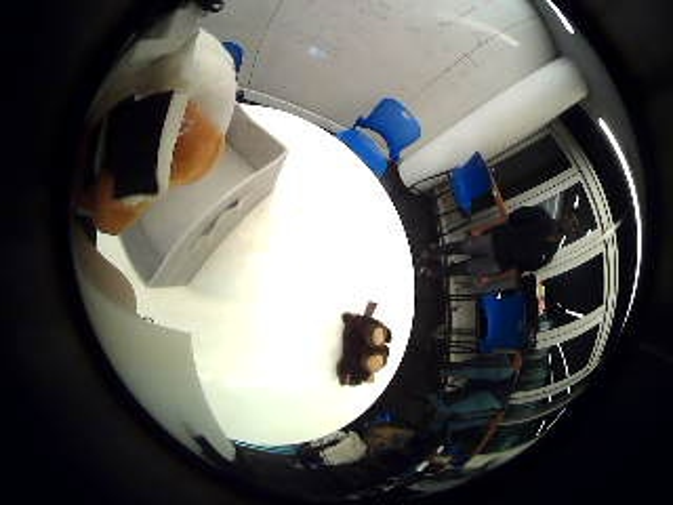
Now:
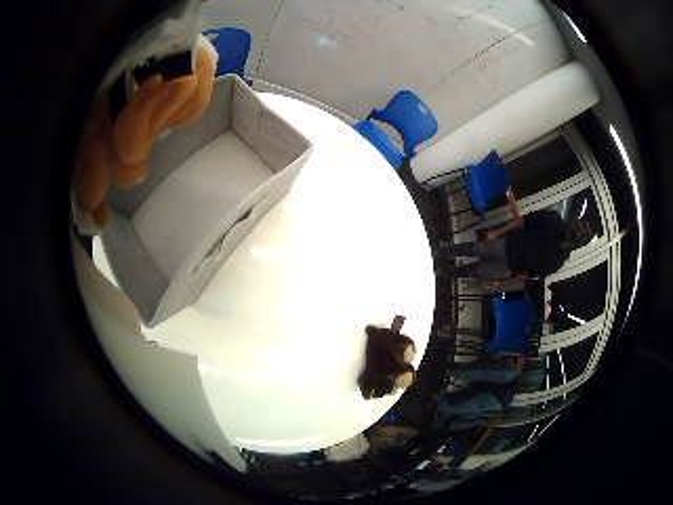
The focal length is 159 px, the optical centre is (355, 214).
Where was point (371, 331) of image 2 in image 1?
[348, 318]
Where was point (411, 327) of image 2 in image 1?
[392, 320]
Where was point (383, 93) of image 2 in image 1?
[368, 102]
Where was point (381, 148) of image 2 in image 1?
[366, 154]
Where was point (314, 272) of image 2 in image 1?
[293, 260]
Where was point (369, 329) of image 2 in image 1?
[346, 316]
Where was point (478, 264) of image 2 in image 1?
[467, 261]
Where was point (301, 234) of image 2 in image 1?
[282, 227]
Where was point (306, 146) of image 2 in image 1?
[282, 148]
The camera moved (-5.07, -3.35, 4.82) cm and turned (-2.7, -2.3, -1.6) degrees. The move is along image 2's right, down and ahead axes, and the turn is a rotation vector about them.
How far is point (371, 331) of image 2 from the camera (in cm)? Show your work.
Same point in image 1: (348, 318)
Lens distortion: too large to triangulate
Depth ≈ 32.7 cm
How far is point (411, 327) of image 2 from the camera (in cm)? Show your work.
Same point in image 1: (392, 320)
Lens distortion: too large to triangulate
Depth ≈ 41.1 cm
